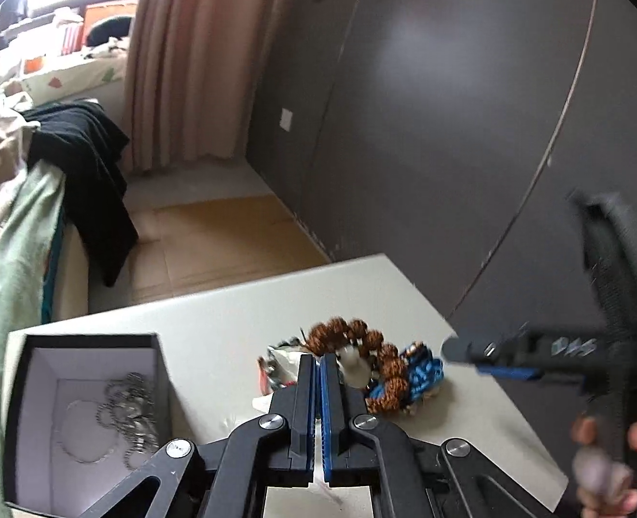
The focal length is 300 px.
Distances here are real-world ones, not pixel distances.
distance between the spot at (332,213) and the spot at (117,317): 34.5 inches
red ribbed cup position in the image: not in this picture
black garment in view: yep
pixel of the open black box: (87,342)
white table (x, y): (216,327)
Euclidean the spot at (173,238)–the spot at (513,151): 41.3 inches
